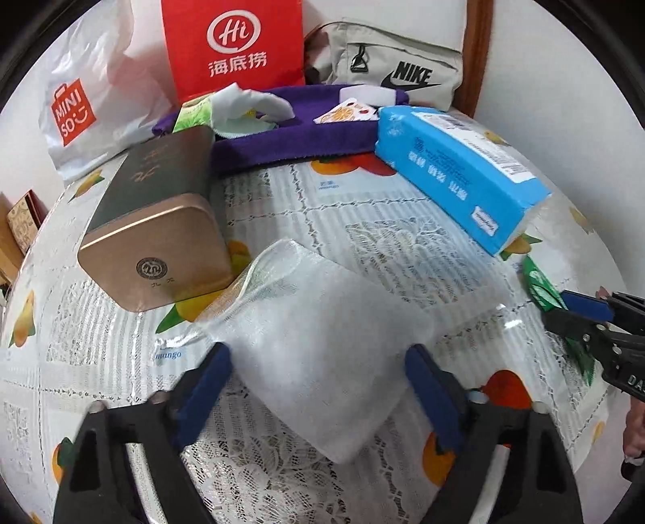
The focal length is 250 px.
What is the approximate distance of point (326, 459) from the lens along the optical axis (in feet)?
0.29

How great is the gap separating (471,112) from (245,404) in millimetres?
845

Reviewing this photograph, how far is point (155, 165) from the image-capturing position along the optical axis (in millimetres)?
112

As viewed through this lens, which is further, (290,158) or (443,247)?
(290,158)

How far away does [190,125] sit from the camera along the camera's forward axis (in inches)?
7.70

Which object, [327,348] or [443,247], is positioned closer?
[327,348]

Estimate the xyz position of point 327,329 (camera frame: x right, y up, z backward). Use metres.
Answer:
(0.005, -0.025, -0.125)

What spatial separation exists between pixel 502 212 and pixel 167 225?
196 mm

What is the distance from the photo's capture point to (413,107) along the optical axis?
0.19 metres

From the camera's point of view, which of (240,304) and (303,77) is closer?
(240,304)

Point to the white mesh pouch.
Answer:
[323,355]

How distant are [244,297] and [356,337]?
0.06 meters

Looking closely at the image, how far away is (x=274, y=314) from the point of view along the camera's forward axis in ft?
0.42

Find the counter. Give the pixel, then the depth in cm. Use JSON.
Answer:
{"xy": [363, 226], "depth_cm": 17.0}

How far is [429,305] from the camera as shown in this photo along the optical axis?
0.13 metres

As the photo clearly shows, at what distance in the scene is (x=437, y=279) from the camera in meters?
0.14

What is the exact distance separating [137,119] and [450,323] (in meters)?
0.47

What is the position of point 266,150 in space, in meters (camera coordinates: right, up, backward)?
(-0.045, 0.113, -0.194)

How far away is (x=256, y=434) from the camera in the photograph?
9.4cm
